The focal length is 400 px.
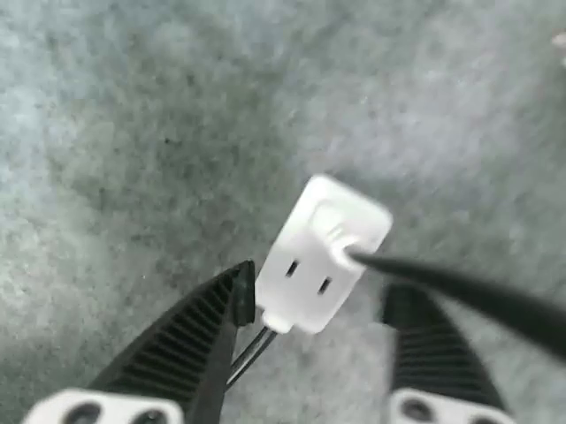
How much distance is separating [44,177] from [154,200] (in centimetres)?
4.4

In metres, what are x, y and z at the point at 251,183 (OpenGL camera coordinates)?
(-0.010, 0.009, -0.148)

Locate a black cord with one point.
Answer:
(460,287)

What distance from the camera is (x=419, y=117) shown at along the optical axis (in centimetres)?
13.9

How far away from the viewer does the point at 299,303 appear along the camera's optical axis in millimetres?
147

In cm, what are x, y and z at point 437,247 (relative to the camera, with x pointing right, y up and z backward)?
(5.7, -1.5, -14.6)

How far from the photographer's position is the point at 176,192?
0.496 feet

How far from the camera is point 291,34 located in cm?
13.9

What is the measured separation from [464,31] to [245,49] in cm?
7.4

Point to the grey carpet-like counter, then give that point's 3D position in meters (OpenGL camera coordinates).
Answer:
(133, 106), at (-0.054, 0.038, -0.151)

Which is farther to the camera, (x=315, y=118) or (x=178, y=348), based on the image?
(x=315, y=118)

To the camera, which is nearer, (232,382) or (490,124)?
(490,124)

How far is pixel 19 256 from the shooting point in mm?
158

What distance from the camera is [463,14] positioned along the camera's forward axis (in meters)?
0.13

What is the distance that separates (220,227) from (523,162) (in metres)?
0.11

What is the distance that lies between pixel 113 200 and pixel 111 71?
4.8cm

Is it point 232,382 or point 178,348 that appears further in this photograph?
point 232,382

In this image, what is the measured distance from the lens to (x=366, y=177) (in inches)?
5.67

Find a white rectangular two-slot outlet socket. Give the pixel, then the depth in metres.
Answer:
[322, 252], 0.144 metres

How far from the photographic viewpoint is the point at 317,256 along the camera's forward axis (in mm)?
144
